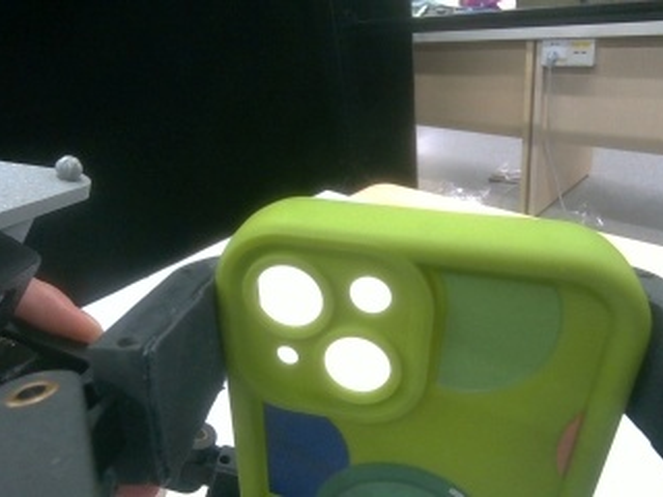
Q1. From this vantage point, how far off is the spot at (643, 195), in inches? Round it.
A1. 70 in.

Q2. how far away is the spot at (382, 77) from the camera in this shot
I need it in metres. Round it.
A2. It's 1.39 m away.

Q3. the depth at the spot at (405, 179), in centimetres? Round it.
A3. It's roughly 150 cm from the lens.

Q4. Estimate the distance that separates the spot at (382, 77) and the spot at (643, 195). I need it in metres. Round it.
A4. It's about 1.25 m.

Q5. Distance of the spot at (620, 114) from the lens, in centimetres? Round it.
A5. Depth: 138 cm.

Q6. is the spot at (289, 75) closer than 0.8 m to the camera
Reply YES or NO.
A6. NO.

